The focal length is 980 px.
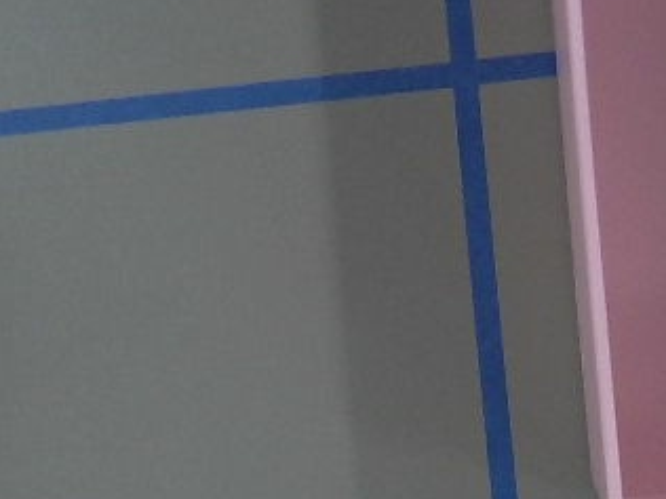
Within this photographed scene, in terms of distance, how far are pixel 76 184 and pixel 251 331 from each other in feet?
0.297

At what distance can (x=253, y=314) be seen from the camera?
38.4 centimetres

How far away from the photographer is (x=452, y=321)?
14.75 inches

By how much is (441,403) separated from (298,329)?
62 millimetres

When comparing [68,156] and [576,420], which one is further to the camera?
[68,156]

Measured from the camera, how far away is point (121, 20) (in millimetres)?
401

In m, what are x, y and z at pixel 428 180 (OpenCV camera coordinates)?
(0.037, -0.027, 0.381)

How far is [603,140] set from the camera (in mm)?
372

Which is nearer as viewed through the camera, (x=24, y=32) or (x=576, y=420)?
(x=576, y=420)

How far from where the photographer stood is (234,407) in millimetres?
381

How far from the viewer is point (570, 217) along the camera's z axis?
37.3 cm

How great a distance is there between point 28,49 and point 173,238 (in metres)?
0.095

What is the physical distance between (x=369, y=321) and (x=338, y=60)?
0.103 m

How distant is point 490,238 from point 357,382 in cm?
7.5

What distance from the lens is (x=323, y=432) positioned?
376mm

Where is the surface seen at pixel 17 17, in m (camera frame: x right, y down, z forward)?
(-0.124, -0.091, 0.406)

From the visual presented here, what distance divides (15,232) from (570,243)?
0.217 meters

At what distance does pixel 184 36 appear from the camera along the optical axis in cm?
39.8

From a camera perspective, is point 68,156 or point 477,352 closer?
point 477,352

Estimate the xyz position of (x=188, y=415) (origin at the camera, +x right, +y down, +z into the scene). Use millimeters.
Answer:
(-56, 65, 383)

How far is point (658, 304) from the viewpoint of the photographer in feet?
1.191
